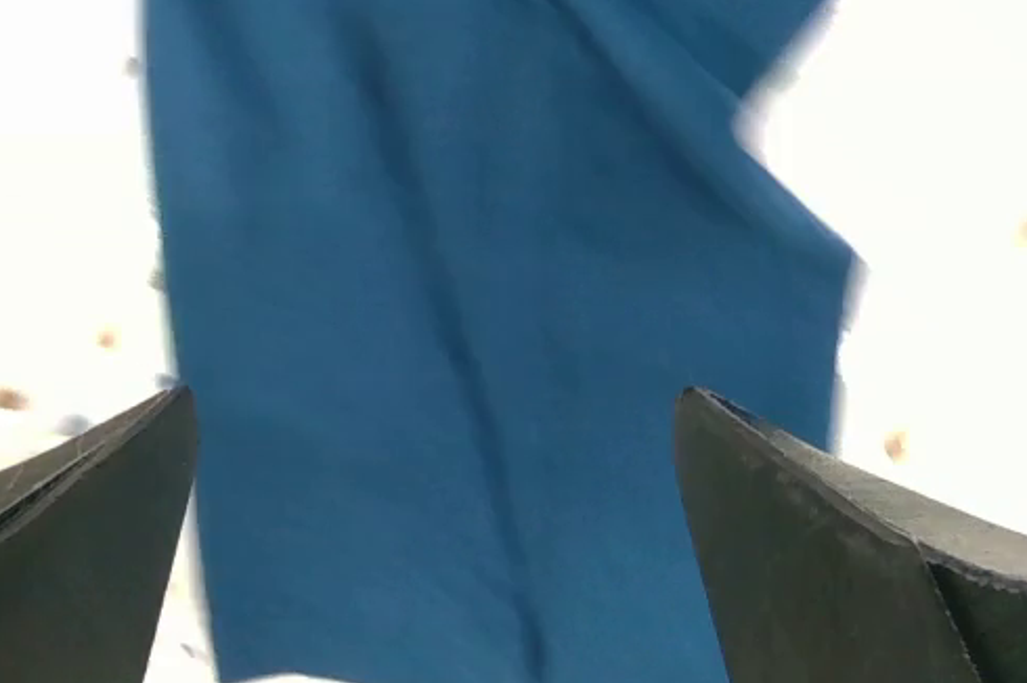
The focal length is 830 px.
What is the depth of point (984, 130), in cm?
22.4
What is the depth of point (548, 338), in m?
0.257
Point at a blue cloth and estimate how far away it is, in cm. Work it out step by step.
Location: (462, 30)
Edges: (162, 223), (845, 283)
Size in the image = sqrt((845 - 162)^2 + (283 - 223)^2) = 686 px
Real size ≈ 22.1 cm
Depth = focal length * real size / size in the image = 830 * 22.1 / 686 = 26.7 cm
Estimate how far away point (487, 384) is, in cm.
26.7
